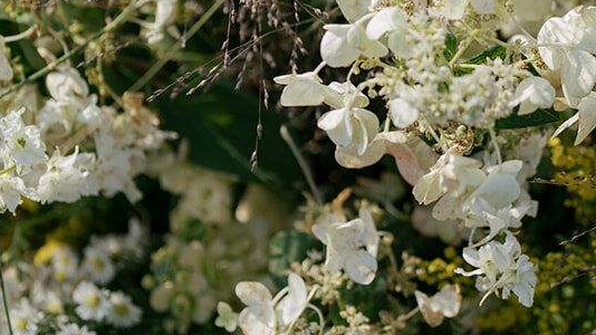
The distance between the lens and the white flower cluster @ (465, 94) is 76.5 centimeters.
